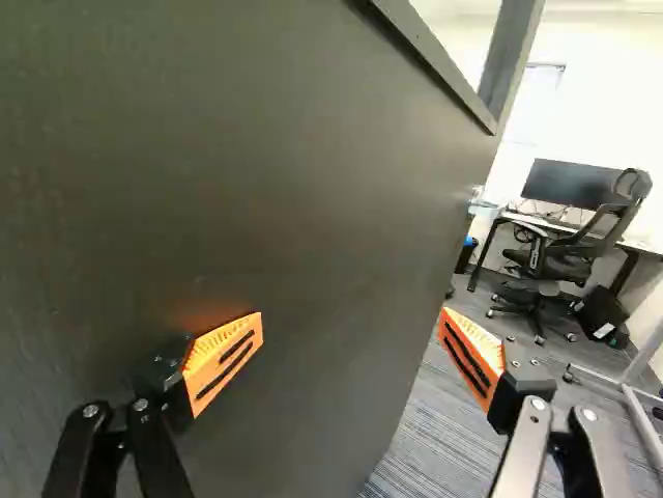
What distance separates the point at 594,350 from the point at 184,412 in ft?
8.822

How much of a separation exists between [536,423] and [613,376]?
93.98 inches

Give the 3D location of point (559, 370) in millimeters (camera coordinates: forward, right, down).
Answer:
(1542, 1410, 713)

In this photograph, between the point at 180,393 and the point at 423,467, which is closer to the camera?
the point at 180,393

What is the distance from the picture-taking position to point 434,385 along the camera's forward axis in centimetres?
130.7

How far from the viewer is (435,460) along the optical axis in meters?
0.961

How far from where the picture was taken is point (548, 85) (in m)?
2.208

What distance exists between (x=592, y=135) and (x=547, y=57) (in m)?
0.810

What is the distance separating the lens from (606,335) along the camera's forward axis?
194.1cm

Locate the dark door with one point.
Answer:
(258,156)

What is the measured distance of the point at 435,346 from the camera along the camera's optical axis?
160.1 centimetres

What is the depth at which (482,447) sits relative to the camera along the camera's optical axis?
1033mm

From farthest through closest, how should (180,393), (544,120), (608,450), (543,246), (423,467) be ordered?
(544,120) → (543,246) → (423,467) → (180,393) → (608,450)

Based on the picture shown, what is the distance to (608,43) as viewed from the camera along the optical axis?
1920mm

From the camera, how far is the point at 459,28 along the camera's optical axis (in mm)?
2413

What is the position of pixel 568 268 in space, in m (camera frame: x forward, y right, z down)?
(1.706, 1.608, 0.062)

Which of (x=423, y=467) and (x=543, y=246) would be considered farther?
(x=543, y=246)

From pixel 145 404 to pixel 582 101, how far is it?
11.017 ft
